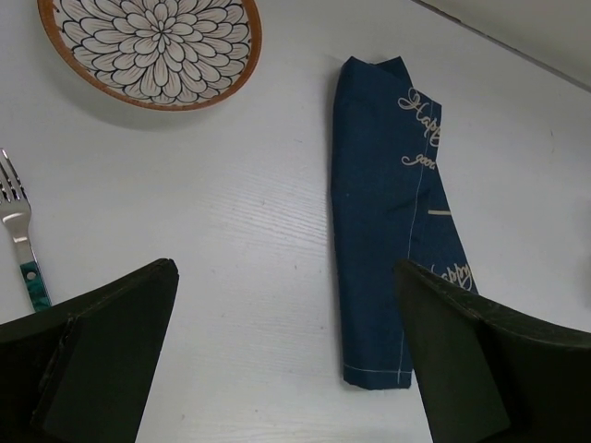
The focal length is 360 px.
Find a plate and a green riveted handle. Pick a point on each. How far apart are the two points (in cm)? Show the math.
Plate: at (159, 54), depth ≈ 37.7 cm
Green riveted handle: at (30, 269), depth ≈ 30.5 cm
Gap across the image ≈ 23.3 cm
Depth gap = 37.7 − 30.5 = 7.2 cm
Distance = √(gap across the image² + depth gap²) = √(23.3² + 7.2²) = 24.4 cm
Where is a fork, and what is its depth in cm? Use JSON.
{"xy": [15, 208], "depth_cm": 31.3}
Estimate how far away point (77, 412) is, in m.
0.084
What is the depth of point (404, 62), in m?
0.504
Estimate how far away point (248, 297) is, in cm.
37.6
